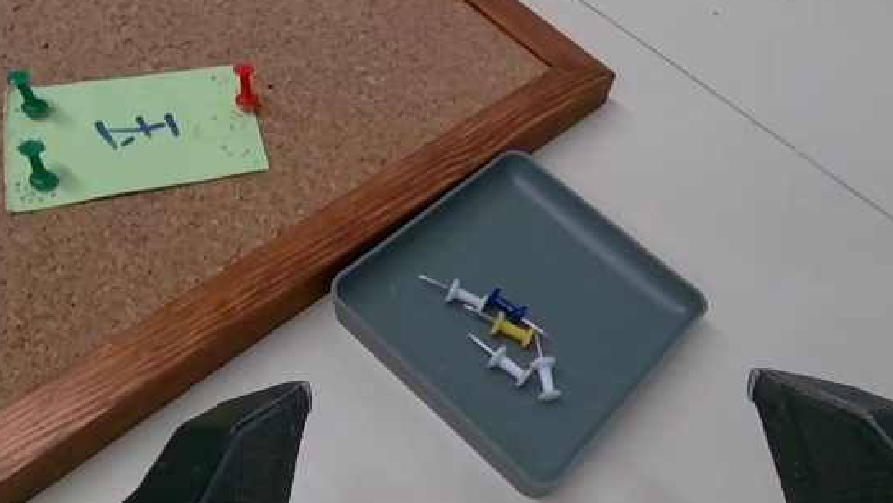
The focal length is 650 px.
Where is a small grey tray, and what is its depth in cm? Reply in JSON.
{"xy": [514, 230], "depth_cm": 23.0}
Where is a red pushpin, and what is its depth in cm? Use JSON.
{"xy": [247, 99], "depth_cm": 22.2}
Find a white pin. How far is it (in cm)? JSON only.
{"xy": [499, 359], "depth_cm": 20.5}
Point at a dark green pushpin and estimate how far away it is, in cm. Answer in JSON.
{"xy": [43, 181], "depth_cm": 19.6}
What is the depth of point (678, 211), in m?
0.254
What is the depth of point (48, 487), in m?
0.167
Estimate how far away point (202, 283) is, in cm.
19.0
